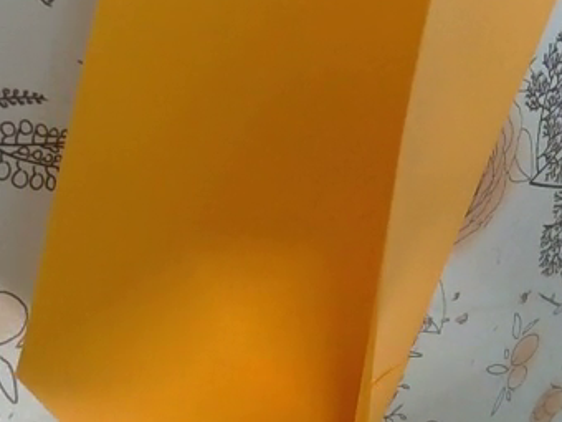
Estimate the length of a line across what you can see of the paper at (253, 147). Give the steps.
Physical size: about 6.8 cm
Edges: (76, 106), (469, 197)
Apparent size = sqrt((469 - 76)^2 + (197 - 106)^2) = 403 px
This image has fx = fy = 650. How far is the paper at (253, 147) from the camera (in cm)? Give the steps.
Depth = focal length * physical size / apparent size = 650 * 6.8 / 403 = 11.0 cm
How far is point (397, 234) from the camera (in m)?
0.102
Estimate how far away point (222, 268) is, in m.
0.107
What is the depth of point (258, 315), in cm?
10.9
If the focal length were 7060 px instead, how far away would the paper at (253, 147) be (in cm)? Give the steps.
Depth = focal length * physical size / apparent size = 7060 * 6.8 / 403 = 119.1 cm
